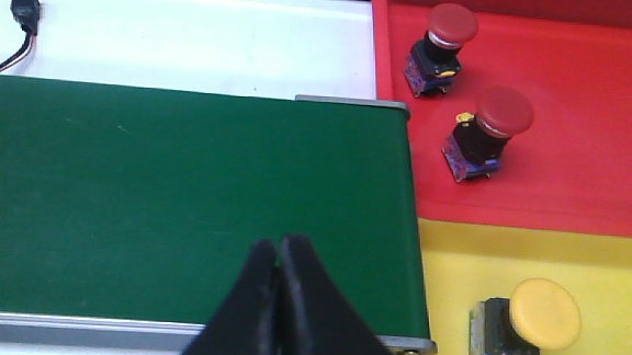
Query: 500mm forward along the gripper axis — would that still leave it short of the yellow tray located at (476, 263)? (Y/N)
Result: N
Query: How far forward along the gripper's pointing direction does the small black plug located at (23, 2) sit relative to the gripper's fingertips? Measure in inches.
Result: ~14.4in
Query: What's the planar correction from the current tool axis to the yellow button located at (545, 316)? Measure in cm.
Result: 13.8cm right, then 12.1cm down
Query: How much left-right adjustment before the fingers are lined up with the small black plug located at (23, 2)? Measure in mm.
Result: 218mm left
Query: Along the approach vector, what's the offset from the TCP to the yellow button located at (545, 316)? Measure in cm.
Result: ~13.9cm
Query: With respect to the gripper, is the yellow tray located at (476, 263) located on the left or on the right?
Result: right
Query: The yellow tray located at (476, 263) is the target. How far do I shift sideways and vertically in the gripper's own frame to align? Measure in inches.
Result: 5.3in right, then 5.8in down
